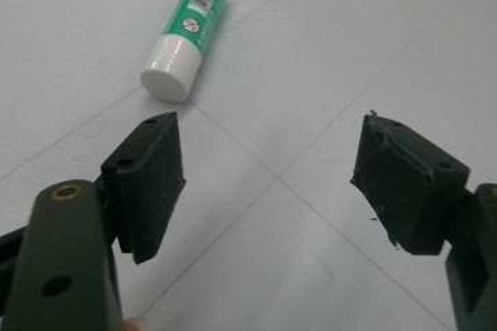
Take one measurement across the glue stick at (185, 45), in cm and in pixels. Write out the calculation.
Real size ≈ 2.4 cm
Edge pixels: (162, 35), (205, 54)
Apparent size = sqrt((205 - 162)^2 + (54 - 35)^2) = 47 px
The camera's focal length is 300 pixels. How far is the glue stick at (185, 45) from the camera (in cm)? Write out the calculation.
Depth = focal length * real size / apparent size = 300 * 2.4 / 47 = 15.3 cm
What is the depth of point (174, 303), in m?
0.127
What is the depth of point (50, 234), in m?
0.063
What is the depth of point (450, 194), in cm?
7.6
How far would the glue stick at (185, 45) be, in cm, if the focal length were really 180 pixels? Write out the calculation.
Depth = focal length * real size / apparent size = 180 * 2.4 / 47 = 9.2 cm
